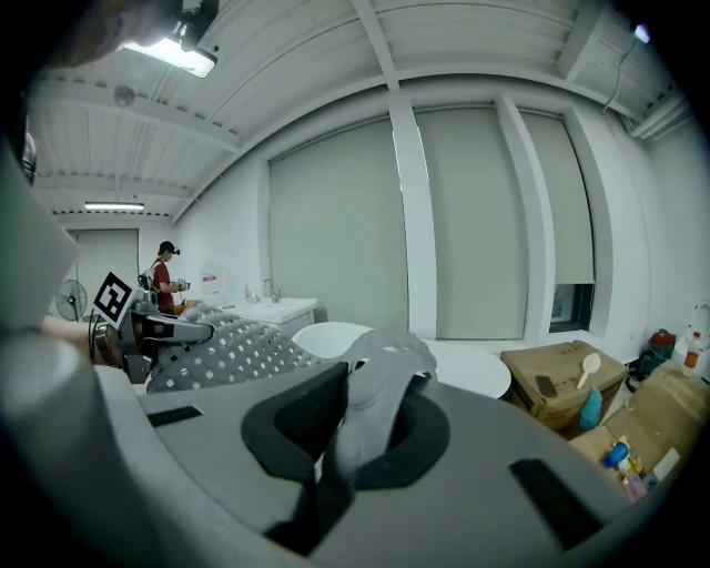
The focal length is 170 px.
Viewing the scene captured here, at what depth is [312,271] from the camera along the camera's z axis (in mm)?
1672

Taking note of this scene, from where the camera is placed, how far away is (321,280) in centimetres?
164.3

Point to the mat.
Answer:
(237, 348)

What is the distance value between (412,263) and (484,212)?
29.00 inches

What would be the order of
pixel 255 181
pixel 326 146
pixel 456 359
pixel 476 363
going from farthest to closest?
pixel 255 181 → pixel 326 146 → pixel 456 359 → pixel 476 363

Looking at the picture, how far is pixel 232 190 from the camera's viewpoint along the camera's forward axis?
1.88m

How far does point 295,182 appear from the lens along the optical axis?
1.65 m

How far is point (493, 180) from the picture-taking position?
100.6 centimetres

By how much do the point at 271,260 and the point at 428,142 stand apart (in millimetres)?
2047

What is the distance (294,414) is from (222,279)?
282.2 cm

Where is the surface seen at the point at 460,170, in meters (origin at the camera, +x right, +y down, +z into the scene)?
(0.861, -0.915, 1.095)

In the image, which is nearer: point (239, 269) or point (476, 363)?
point (476, 363)

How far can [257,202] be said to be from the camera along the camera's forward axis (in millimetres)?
1701

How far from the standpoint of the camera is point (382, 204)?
1.35m

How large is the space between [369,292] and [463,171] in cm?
131.0

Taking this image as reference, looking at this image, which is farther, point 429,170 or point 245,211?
point 245,211

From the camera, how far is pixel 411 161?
1.10 meters

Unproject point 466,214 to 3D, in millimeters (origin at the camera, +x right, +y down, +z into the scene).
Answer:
(873, -530, 1135)
